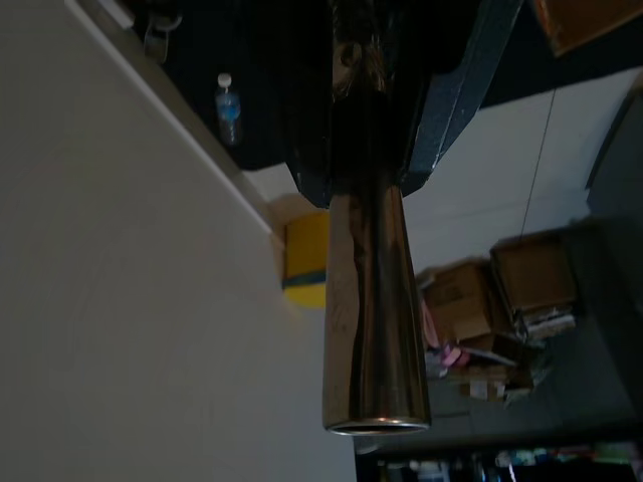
Which sits in front relative to the camera, the surface at [413, 414] or the surface at [142, 53]? Tell me briefly.
=> Pretty sure it's the surface at [413, 414].
What is the distance between the surface at [391, 424] and the surface at [436, 105], measured point to point? Tell me briefly.
=> They're about 0.054 m apart.
Please verify whether the lens is less than 0.2 m from the surface at [417, 185]. Yes or no?
=> yes
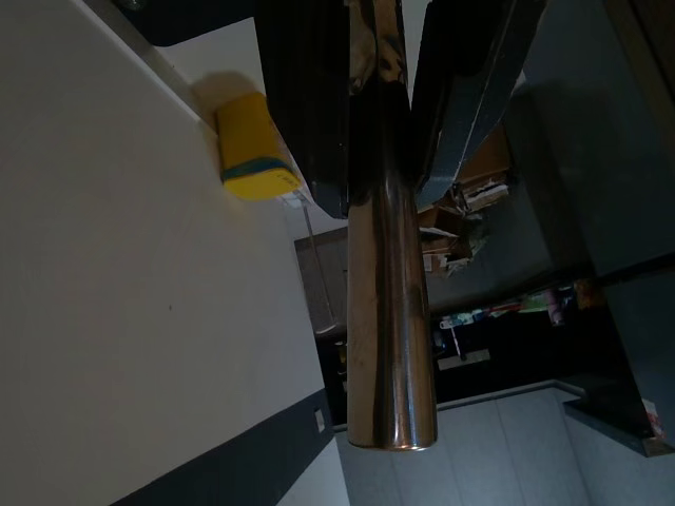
Which sits in front relative to the camera, the surface at [627, 38] or the surface at [465, 82]? Tell me briefly.
=> Pretty sure it's the surface at [465, 82].
What is the distance between the surface at [389, 297] and the surface at [166, 70], measured point to point? Tell me briefly.
=> They're about 1.204 m apart.
Please verify whether the lens is less than 0.1 m from the surface at [389, 297]. Yes or no?
=> yes
